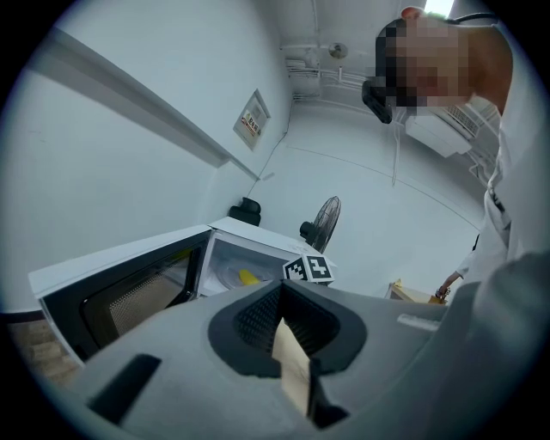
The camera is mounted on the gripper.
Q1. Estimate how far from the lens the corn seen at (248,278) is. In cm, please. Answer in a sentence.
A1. The camera sees the corn seen at (248,278) at a depth of 46.9 centimeters.

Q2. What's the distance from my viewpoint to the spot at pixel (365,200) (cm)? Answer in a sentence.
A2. The z-distance from the camera to the spot at pixel (365,200) is 152.8 centimeters.

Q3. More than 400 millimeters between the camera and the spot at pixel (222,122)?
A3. Yes.

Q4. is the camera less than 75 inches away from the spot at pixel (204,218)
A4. Yes.

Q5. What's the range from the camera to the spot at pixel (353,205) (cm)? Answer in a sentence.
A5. The spot at pixel (353,205) appears at a camera distance of 156.4 centimeters.

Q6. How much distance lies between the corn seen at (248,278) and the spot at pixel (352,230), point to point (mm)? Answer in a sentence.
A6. Between the corn seen at (248,278) and the spot at pixel (352,230), the distance is 1531 millimeters.

